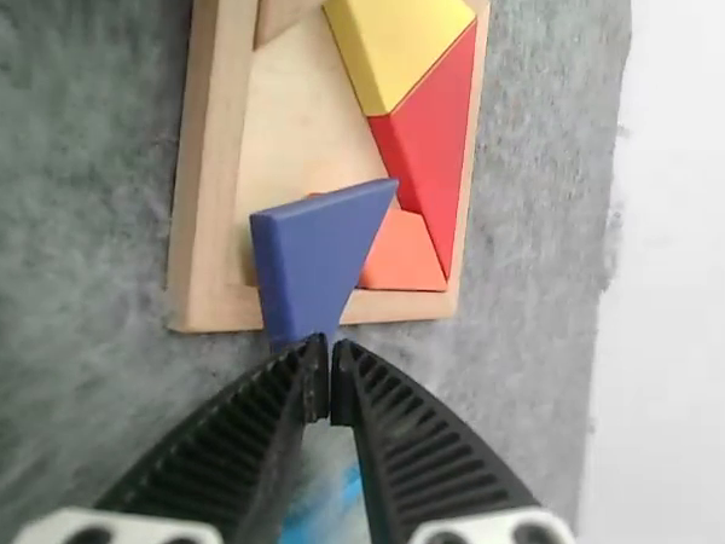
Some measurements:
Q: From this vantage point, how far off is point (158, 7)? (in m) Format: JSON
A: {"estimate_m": 0.109}
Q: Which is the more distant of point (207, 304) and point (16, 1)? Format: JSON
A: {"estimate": "point (207, 304)"}
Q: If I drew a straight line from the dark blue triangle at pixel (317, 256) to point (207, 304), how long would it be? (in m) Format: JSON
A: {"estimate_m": 0.029}
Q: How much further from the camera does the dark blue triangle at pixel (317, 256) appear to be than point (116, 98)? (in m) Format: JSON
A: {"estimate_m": 0.028}
